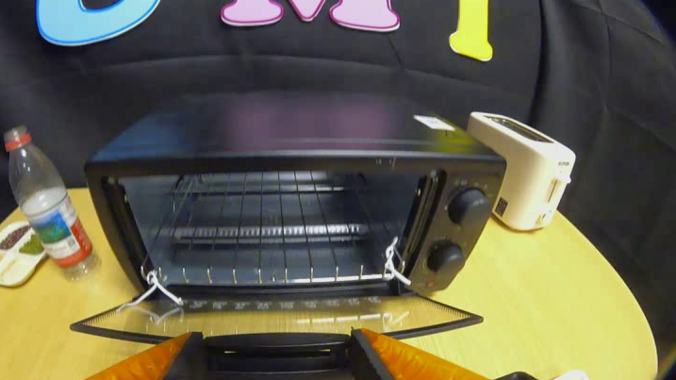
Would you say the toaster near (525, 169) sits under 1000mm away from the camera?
yep
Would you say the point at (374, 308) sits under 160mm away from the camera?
nope
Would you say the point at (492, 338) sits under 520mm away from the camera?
yep
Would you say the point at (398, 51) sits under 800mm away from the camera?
yep
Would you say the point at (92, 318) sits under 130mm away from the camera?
nope
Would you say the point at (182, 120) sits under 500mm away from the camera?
yep
